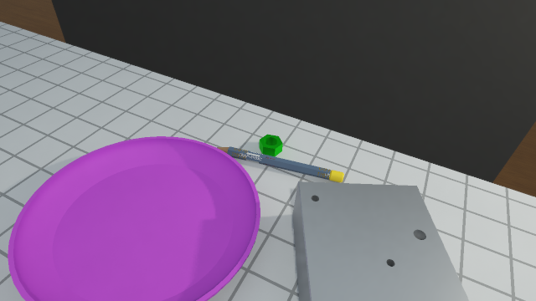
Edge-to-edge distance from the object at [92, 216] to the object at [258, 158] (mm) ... 11 millimetres
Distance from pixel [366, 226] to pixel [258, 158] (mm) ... 99 millimetres
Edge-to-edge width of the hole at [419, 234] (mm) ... 6 millimetres
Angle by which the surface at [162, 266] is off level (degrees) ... 0 degrees
